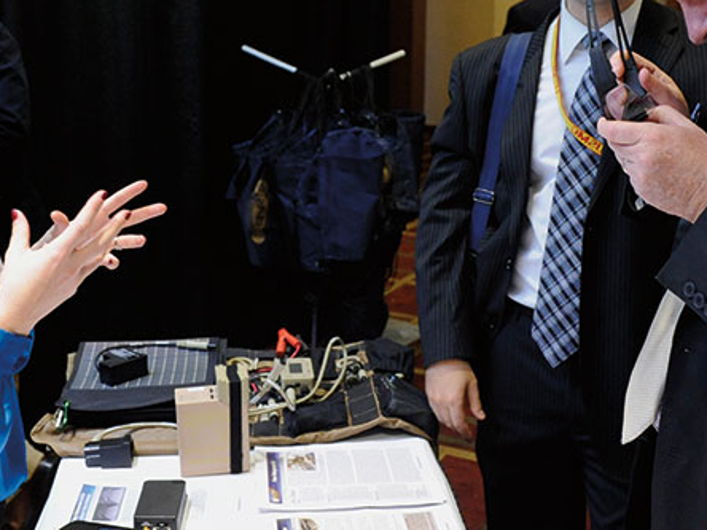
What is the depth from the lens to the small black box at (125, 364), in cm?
178.4
